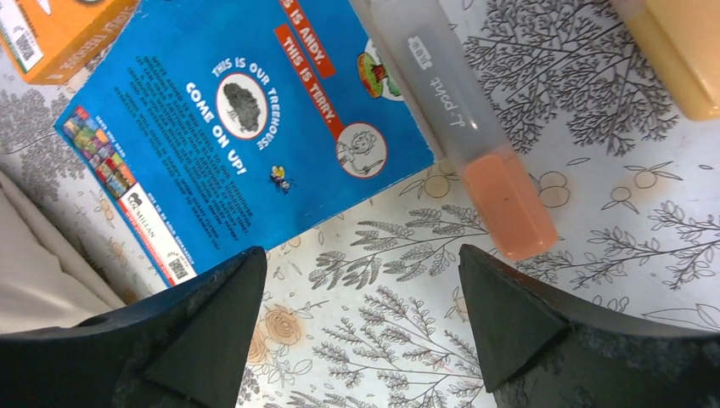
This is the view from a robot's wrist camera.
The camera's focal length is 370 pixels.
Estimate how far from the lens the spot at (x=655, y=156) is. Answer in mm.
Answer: 129 millimetres
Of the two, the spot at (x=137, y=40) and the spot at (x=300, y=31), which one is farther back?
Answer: The spot at (x=137, y=40)
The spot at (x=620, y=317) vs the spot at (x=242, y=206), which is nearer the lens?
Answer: The spot at (x=620, y=317)
